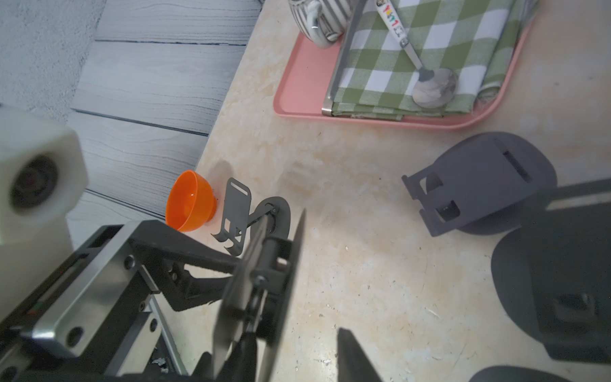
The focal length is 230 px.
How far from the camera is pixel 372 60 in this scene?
0.286m

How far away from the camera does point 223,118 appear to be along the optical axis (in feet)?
1.719

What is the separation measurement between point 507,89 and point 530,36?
46mm

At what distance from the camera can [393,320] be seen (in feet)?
0.698

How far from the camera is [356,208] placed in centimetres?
26.7

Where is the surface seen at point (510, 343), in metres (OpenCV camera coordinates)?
(0.149, 0.104, 0.165)

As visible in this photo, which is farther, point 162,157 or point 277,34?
point 162,157

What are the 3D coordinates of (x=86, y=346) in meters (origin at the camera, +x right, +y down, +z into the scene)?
(-0.094, 0.062, 0.091)

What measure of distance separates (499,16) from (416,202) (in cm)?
16.8

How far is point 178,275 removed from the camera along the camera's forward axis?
143mm

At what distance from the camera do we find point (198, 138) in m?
0.594

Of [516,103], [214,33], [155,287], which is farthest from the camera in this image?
[214,33]

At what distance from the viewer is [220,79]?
577mm

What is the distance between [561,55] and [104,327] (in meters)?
0.354

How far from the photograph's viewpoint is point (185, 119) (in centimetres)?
56.5

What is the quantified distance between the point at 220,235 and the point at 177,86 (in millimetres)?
404

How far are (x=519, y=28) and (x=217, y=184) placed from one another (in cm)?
46.1

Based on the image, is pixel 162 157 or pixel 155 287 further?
pixel 162 157

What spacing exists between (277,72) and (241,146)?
0.145 metres

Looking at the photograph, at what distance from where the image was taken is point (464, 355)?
6.97 inches

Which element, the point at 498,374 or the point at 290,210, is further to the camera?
the point at 290,210

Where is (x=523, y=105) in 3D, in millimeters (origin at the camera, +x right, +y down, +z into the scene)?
(183, -67, 203)

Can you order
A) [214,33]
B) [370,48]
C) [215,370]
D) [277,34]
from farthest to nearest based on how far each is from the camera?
[214,33] > [277,34] > [370,48] > [215,370]
